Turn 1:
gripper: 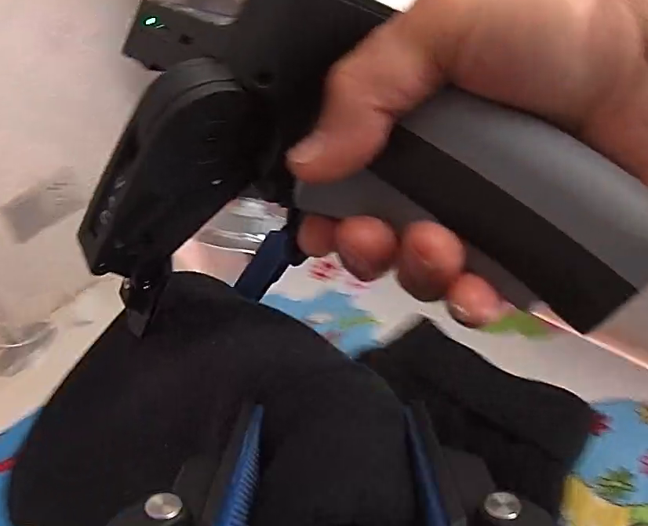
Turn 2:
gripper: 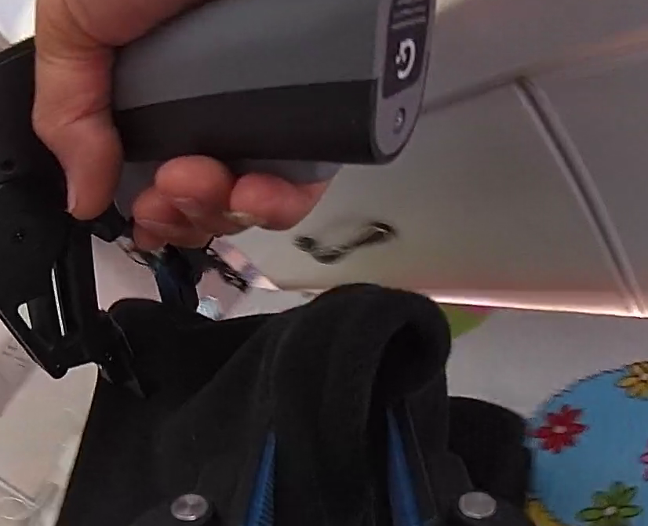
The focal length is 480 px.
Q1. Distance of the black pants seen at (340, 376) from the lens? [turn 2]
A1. Maybe 12.6 cm.

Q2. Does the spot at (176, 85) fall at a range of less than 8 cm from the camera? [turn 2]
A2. no

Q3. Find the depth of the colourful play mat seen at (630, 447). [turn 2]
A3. It's about 16.0 cm away.

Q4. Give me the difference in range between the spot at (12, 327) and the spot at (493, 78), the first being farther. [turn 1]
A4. It's 76.0 cm deeper.

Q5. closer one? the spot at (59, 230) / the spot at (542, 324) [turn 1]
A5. The spot at (542, 324) is nearer.

